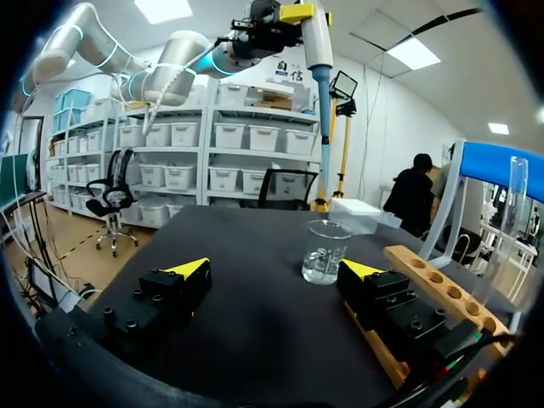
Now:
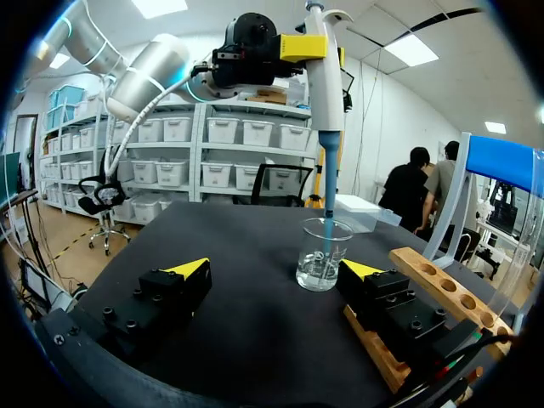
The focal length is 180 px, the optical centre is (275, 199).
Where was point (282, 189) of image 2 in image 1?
[288, 194]
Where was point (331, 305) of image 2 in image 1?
[333, 297]
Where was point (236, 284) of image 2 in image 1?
[249, 278]
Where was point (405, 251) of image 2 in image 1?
[398, 249]
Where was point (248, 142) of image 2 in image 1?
[255, 147]
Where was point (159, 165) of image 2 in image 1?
[167, 169]
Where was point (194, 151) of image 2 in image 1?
[201, 156]
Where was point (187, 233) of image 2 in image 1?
[201, 234]
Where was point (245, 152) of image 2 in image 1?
[251, 157]
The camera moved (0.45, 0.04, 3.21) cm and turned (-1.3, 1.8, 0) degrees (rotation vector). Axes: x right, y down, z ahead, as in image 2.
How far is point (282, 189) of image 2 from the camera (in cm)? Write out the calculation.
Same point in image 1: (288, 194)
Lens distortion: small
Without the rotation = (288, 194) rotated by (1.3, -1.8, 0) degrees = (282, 190)
Shift in y = 190 - 189 = 1 px, too small to triangulate
Depth ≈ 135.5 cm
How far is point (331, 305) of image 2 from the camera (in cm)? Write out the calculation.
Same point in image 1: (333, 297)
Lens distortion: too large to triangulate
Depth ≈ 18.0 cm
